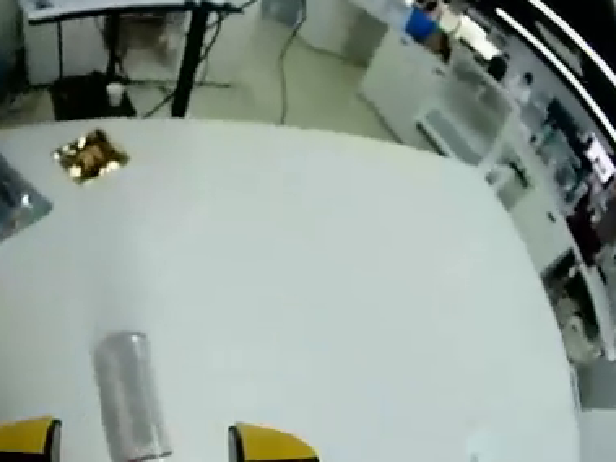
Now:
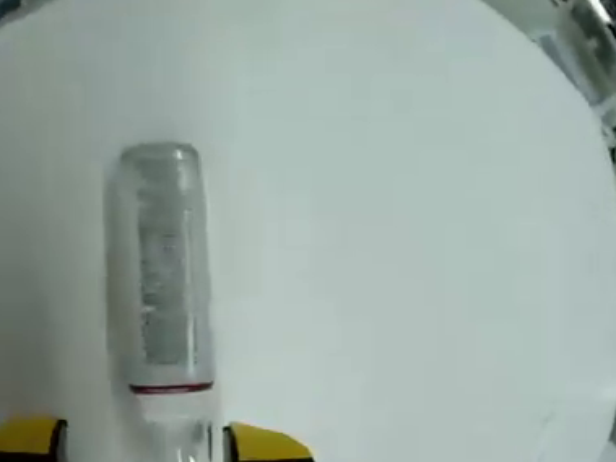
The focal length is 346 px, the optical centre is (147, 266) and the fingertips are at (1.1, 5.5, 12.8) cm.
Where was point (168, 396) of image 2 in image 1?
out of view
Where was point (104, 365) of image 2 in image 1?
[108, 459]
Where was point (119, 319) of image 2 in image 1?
[113, 433]
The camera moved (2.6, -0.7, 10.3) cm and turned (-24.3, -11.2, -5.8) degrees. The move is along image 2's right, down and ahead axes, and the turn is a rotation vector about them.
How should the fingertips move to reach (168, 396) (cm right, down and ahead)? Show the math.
Same point in image 1: out of view, so can't triangulate
Depth by eye ≈ 10.7 cm
Right of the camera ≈ 0.7 cm
Down from the camera ≈ 4.2 cm
From the fingertips = (right, down, depth) − fingertips = (0.7, 4.2, 10.7) − (1.1, 5.5, 12.8) = (-0.4, -1.3, -2.1) cm
Between the fingers? maybe
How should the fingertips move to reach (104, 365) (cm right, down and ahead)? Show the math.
Same point in image 1: (108, 459)
Lens distortion: too large to triangulate
Depth by eye ≈ 13.3 cm
Right of the camera = (x − centre x) × depth / focal length = (104 − 147) × 13.3 / 346 = -1.7 cm
Down from the camera = (y − centre y) × depth / focal length = (365 − 266) × 13.3 / 346 = 3.8 cm
From the fingertips = (right, down, depth) − fingertips = (-1.7, 3.8, 13.3) − (1.1, 5.5, 12.8) = (-2.8, -1.7, 0.5) cm
Between the fingers? maybe
